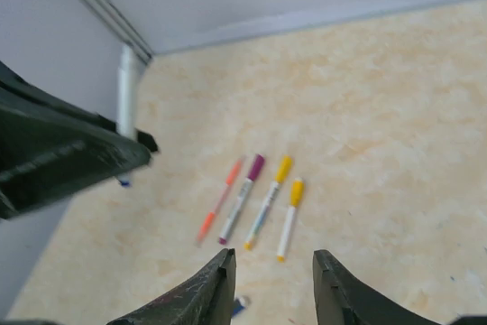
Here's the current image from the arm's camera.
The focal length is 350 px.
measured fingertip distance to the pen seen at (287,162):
35.1 centimetres
